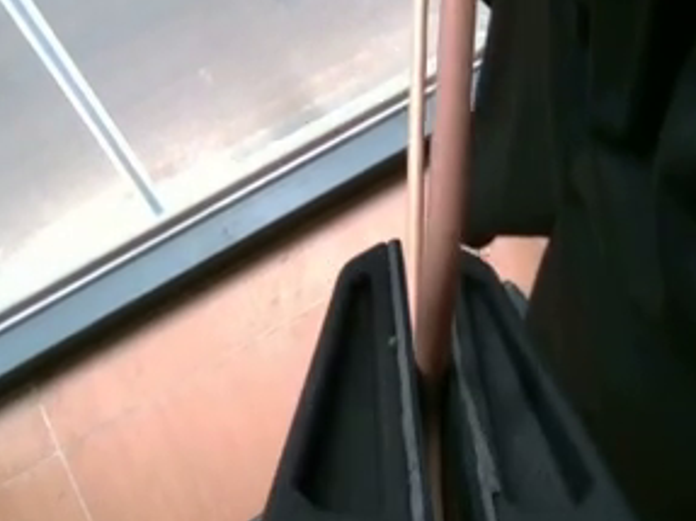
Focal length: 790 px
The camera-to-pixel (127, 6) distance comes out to 83.7 centimeters.
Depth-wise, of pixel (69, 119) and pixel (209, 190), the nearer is pixel (69, 119).
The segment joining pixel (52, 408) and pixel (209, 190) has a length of 40.9 centimeters.
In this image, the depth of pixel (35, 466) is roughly 115.3 centimeters.
